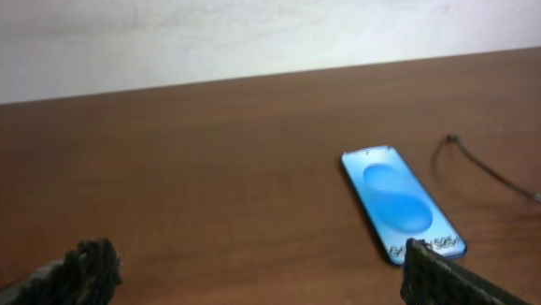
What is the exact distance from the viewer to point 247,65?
592 millimetres

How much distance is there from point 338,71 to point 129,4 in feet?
1.297

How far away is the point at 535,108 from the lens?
0.467 metres

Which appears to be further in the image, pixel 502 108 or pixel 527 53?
pixel 527 53

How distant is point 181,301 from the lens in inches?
10.67

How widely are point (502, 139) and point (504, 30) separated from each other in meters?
0.335

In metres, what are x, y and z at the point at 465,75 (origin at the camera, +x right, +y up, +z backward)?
(0.362, 0.143, -0.562)

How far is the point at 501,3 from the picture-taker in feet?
1.880

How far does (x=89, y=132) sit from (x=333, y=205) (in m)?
0.405

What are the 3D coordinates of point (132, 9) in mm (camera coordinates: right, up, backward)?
(-234, 241, -504)

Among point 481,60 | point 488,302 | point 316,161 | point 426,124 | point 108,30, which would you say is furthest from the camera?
point 481,60

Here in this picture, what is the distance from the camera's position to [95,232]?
33.4 centimetres

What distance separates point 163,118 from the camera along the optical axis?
508mm

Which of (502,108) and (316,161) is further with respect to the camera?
(502,108)

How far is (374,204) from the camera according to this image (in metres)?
0.334

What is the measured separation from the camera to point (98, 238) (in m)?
0.328

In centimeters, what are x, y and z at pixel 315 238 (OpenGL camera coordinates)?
(4.6, -8.8, -31.5)

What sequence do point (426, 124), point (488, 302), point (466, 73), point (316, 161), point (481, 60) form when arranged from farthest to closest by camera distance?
point (481, 60) > point (466, 73) > point (426, 124) > point (316, 161) > point (488, 302)

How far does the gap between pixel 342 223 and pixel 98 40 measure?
20.12 inches

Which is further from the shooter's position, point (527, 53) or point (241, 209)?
point (527, 53)

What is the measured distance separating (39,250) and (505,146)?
0.579 m

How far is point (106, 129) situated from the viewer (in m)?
0.493

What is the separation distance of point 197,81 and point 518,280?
1.815ft
